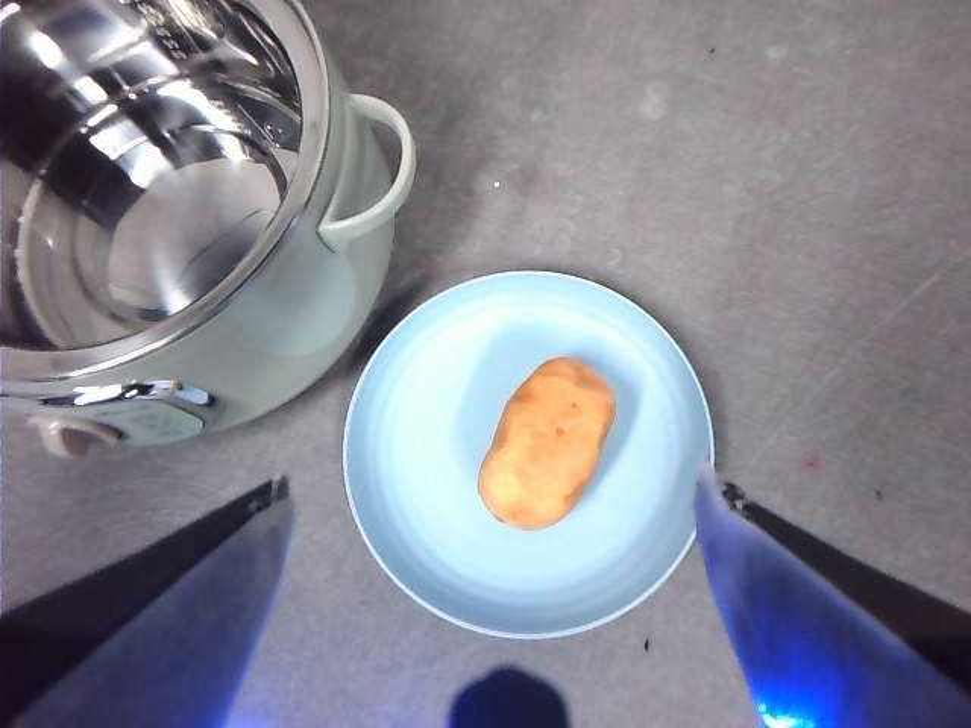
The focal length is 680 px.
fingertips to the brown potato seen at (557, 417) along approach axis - 19.1 centimeters
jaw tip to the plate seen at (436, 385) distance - 27.0 centimeters
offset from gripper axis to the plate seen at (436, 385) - Left by 3.6 centimeters; down by 8.6 centimeters
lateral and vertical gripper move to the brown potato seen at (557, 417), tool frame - Right by 3.0 centimeters; down by 7.7 centimeters
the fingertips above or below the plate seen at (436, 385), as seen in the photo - Below
